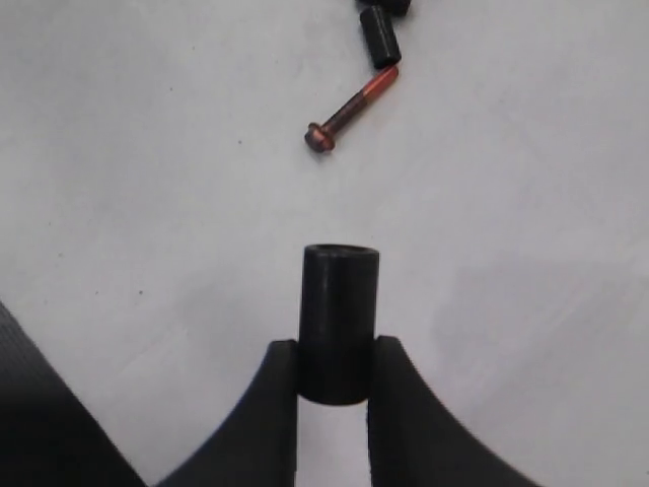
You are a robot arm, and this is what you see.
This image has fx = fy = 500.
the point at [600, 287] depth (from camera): 320 millimeters
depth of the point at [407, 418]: 82 millimeters
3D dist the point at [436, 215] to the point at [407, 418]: 244 millimeters
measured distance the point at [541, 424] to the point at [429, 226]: 136 millimeters
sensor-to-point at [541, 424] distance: 304 millimeters
